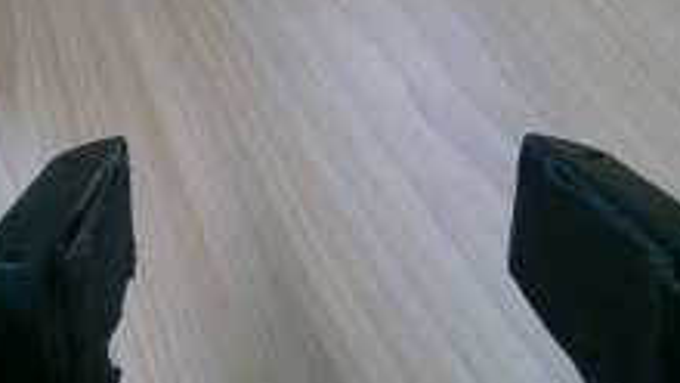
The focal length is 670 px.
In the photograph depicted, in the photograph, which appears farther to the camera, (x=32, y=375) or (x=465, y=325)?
(x=465, y=325)

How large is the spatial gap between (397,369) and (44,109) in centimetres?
11.9

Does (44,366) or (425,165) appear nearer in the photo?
(44,366)

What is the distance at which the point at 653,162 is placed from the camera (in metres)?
0.190

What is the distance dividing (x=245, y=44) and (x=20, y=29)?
71 mm

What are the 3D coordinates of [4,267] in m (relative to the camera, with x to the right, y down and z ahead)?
(-0.034, 0.008, 0.066)

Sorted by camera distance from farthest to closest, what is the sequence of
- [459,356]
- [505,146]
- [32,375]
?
[505,146]
[459,356]
[32,375]

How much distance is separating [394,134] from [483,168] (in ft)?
0.083

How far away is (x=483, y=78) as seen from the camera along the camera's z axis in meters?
0.198

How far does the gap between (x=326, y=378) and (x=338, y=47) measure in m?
0.094

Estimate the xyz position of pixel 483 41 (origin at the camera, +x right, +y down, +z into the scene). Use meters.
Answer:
(0.042, -0.045, 0.203)

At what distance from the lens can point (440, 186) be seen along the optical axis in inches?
7.21

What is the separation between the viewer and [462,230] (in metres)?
0.178

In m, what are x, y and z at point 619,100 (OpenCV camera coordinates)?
(0.078, -0.026, 0.197)

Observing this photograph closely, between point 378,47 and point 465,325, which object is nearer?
point 465,325

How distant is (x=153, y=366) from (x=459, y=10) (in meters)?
0.135

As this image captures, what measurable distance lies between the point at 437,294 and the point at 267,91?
7.3 cm

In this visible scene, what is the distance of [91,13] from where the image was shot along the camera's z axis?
199mm

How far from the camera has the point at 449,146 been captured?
0.617ft

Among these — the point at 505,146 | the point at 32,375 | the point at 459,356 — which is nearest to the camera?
the point at 32,375

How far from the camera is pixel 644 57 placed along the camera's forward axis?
0.668ft

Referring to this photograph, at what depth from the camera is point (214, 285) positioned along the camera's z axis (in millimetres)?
168

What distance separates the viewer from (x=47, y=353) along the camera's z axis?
6.9cm
